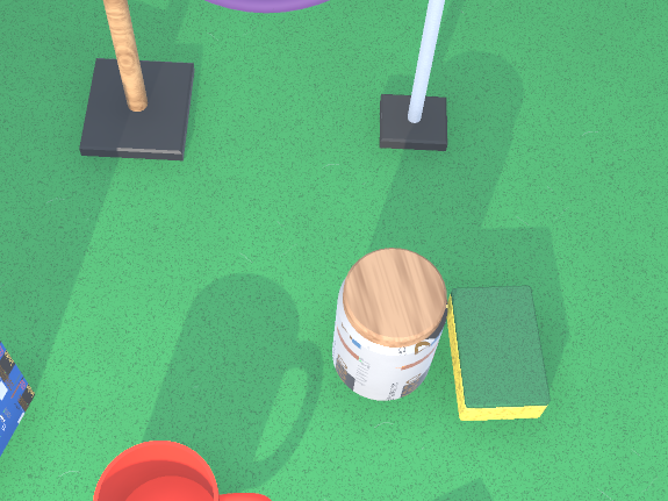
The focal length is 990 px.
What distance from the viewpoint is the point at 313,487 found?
76.2 cm

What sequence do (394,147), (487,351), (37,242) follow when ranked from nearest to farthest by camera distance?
(487,351), (37,242), (394,147)

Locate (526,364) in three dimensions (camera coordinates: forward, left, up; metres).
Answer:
(0.778, -0.151, -0.089)

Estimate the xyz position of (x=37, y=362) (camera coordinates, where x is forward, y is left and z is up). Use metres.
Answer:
(0.800, 0.239, -0.090)

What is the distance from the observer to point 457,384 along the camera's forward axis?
0.796 meters

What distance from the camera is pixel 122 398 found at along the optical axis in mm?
789

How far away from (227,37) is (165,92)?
0.313ft

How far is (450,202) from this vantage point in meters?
0.887

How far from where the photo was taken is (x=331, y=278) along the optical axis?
84.7cm

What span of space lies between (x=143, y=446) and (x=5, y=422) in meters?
0.132

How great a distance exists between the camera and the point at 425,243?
0.867 m

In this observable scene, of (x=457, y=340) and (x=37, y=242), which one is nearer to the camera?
(x=457, y=340)

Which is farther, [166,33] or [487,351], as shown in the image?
[166,33]

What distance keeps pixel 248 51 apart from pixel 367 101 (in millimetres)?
128

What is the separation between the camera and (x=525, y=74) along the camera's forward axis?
0.958 meters

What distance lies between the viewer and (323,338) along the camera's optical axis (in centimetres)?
82.0

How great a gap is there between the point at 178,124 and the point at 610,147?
398 mm
